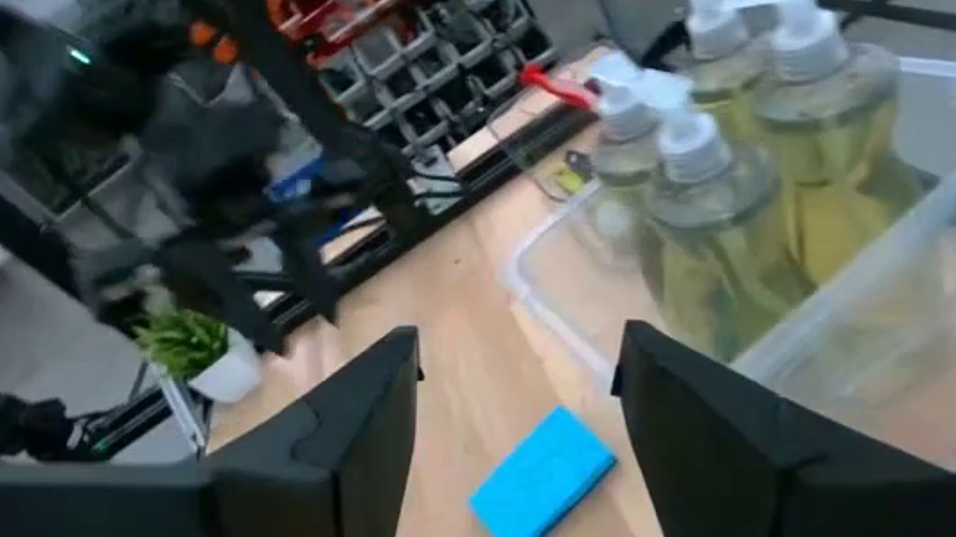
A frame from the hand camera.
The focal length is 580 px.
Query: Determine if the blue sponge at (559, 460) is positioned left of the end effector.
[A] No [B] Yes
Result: [A]
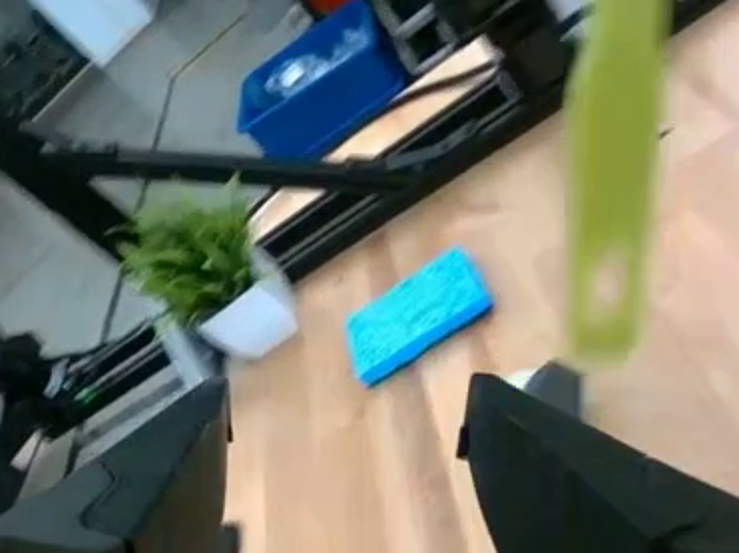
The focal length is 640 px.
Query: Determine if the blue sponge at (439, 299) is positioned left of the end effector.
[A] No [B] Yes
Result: [A]
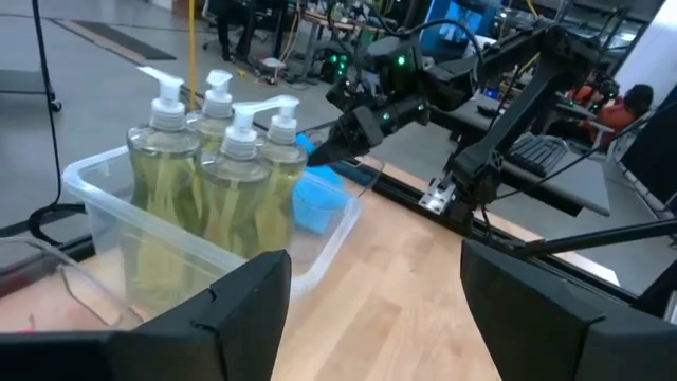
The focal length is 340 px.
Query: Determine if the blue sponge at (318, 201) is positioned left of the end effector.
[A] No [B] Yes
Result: [B]
